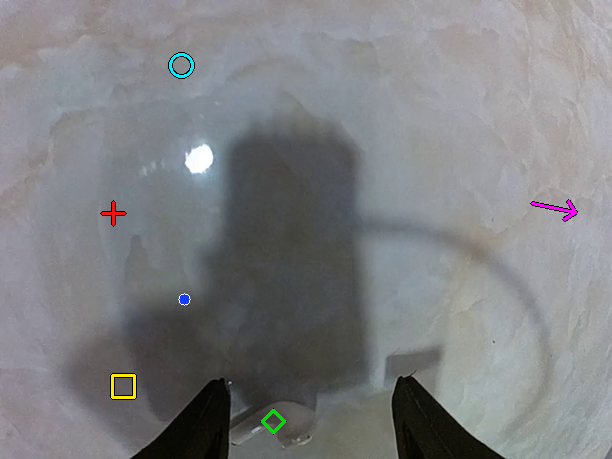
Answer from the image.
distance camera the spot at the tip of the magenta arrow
Roughly 4.6 in.
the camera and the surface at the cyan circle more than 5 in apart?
Nope.
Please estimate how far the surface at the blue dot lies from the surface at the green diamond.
Roughly 2.1 in.
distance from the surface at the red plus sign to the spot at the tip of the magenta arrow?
Roughly 7.2 in.
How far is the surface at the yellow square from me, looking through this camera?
Roughly 3.5 in.
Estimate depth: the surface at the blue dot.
Roughly 3.5 in.
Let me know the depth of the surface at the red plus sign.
Roughly 3.2 in.
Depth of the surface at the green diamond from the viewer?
Roughly 3.9 in.
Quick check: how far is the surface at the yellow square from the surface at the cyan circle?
Roughly 4.0 in.
